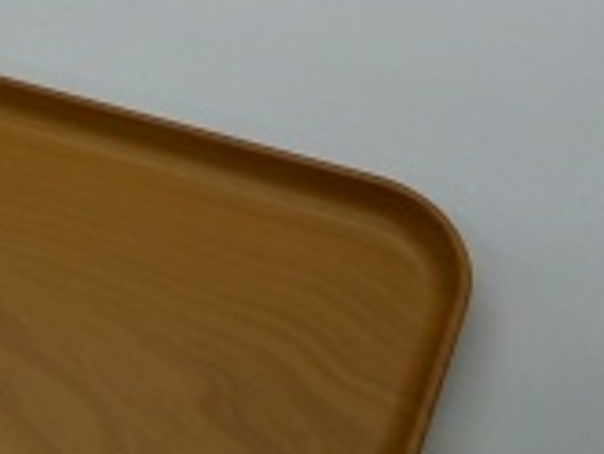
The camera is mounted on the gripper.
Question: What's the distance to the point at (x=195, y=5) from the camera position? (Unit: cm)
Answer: 31.0 cm

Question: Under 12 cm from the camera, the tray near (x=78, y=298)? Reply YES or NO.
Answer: NO

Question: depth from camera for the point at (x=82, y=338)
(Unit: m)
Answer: 0.208 m

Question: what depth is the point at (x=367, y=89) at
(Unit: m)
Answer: 0.274 m

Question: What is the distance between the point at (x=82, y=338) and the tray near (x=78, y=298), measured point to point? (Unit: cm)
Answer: 1.3 cm

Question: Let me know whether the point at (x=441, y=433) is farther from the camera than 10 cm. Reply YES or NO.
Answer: YES

